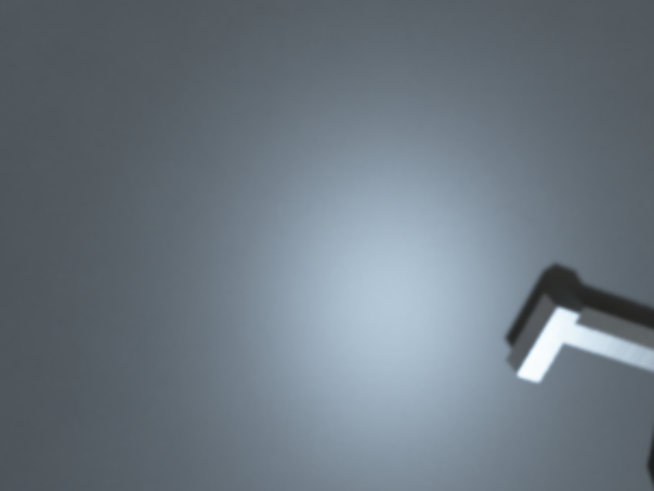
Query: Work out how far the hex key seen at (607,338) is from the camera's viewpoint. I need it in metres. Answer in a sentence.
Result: Looking through the camera, the hex key seen at (607,338) is about 0.171 metres away.
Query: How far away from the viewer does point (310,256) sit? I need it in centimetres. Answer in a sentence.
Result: In this image, the depth of point (310,256) is roughly 17.5 centimetres.
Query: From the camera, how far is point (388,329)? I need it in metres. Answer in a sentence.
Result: The camera sees point (388,329) at a depth of 0.183 metres.
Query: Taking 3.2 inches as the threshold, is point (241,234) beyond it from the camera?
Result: yep
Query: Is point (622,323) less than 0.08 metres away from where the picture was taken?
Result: nope
